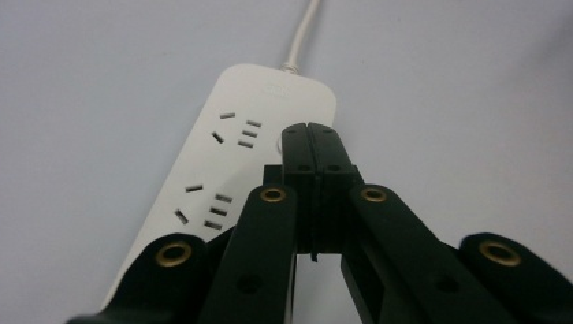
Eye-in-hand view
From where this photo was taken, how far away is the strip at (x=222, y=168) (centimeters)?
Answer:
Somewhere near 14.4 cm.
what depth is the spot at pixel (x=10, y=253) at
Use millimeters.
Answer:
Approximately 147 mm.
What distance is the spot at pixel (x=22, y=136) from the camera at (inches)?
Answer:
That's 7.1 in.
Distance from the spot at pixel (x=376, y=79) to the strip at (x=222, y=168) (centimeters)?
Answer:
Around 13.8 cm.
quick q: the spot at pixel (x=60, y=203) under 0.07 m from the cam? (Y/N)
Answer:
N
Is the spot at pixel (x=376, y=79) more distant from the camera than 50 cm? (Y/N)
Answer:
N
